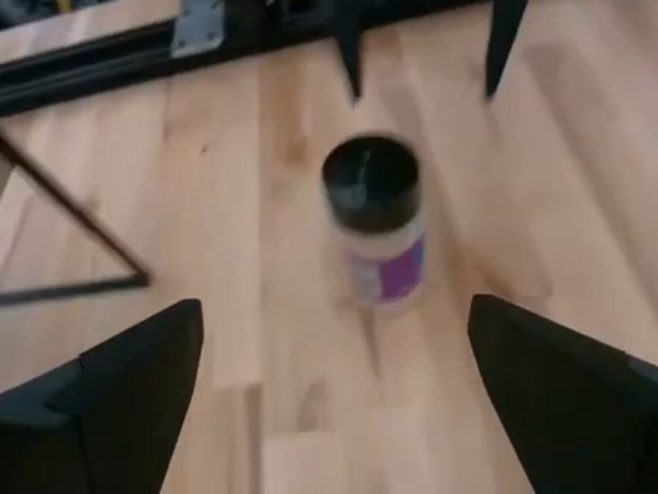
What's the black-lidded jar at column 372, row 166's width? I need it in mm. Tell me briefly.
The black-lidded jar at column 372, row 166 is approximately 41 mm in width.
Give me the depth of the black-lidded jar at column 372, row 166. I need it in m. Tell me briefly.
The range from the camera to the black-lidded jar at column 372, row 166 is 0.210 m.
